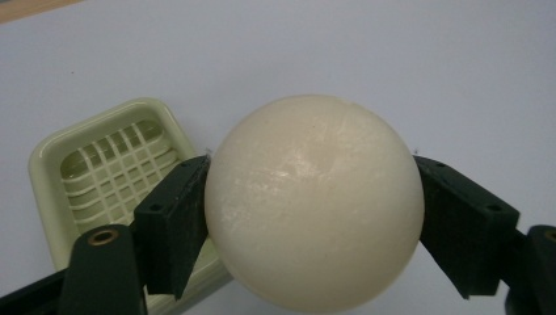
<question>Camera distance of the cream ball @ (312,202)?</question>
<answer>Around 7.1 centimetres.</answer>
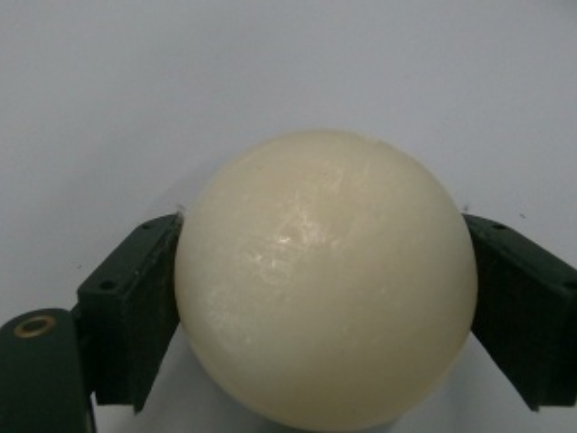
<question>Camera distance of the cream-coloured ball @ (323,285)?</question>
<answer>Around 6.9 centimetres.</answer>
